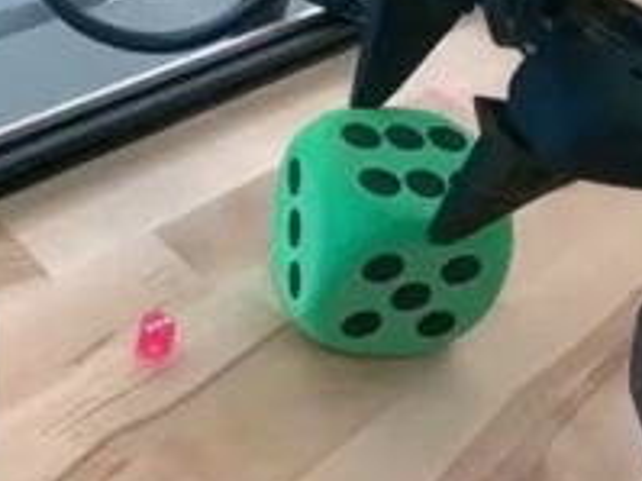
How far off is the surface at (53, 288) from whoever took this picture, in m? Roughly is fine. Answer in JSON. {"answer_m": 0.43}
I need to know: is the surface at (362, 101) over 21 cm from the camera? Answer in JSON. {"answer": true}
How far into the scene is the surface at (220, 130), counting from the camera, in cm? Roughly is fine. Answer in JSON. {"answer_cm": 54}
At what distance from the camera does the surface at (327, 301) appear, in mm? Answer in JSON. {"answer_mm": 418}
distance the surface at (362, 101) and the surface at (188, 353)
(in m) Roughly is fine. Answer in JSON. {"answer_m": 0.13}
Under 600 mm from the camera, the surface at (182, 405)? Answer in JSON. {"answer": true}
